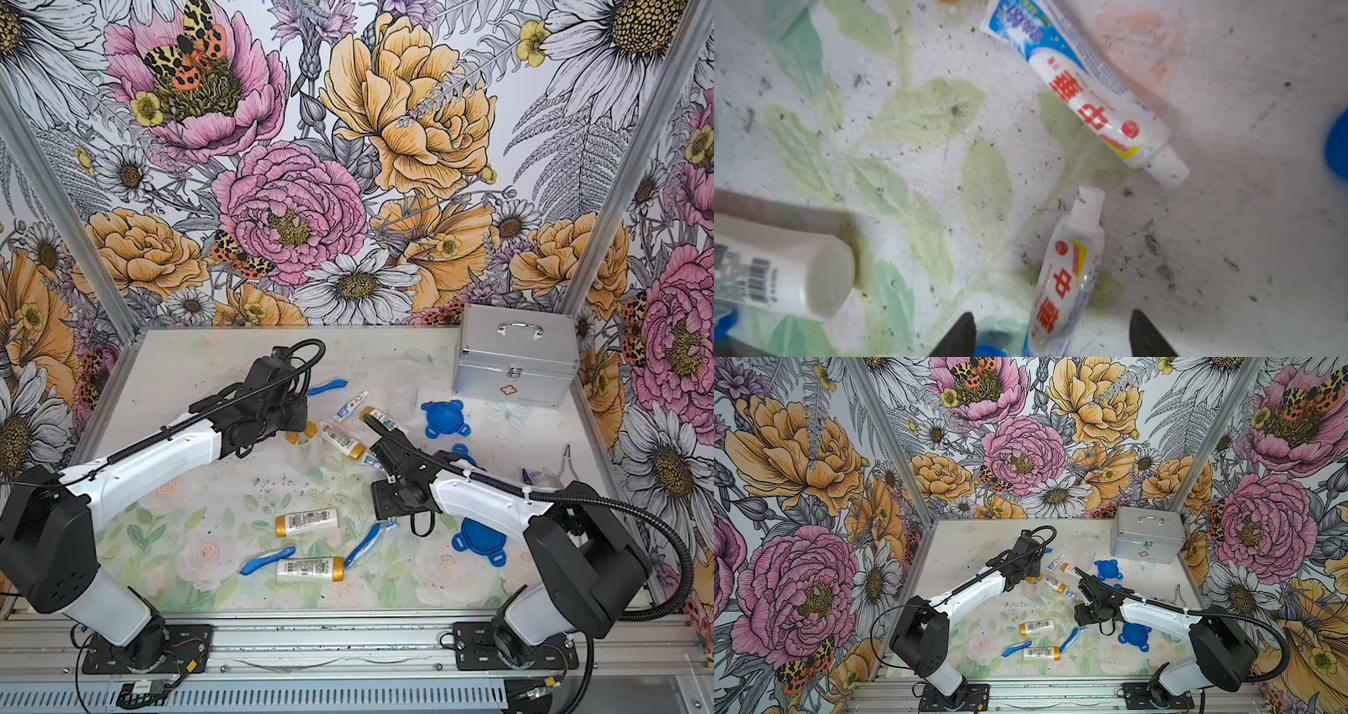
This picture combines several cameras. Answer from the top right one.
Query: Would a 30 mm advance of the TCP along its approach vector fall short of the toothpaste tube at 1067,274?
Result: No
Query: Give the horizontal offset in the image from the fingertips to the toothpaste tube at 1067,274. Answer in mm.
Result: 6 right
